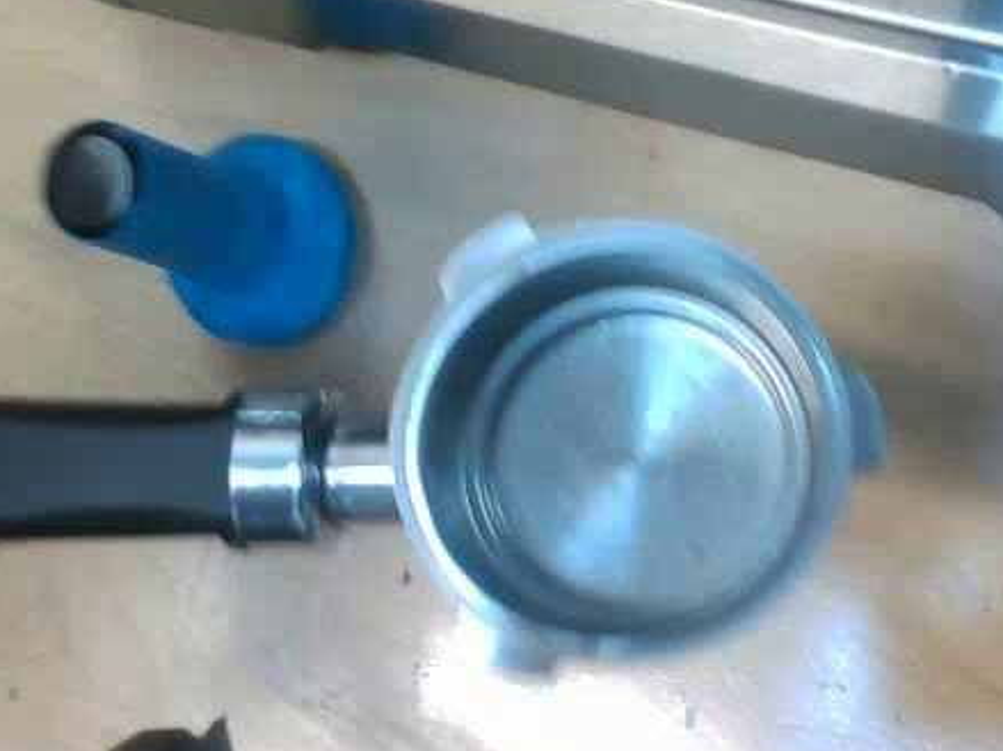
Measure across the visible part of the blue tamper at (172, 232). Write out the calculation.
Actual span ≈ 7.1 cm
Edge pixels: (59, 223), (362, 249)
Span in the image = sqrt((362 - 59)^2 + (249 - 223)^2) = 304 px
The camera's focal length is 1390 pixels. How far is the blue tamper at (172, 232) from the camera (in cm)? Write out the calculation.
Distance = focal length * actual span / span in the image = 1390 * 7.1 / 304 = 32.5 cm
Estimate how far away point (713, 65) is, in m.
0.267
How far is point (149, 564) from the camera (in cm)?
35.8
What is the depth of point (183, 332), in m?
0.357
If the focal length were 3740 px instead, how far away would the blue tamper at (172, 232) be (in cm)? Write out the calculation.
Distance = focal length * actual span / span in the image = 3740 * 7.1 / 304 = 87.3 cm
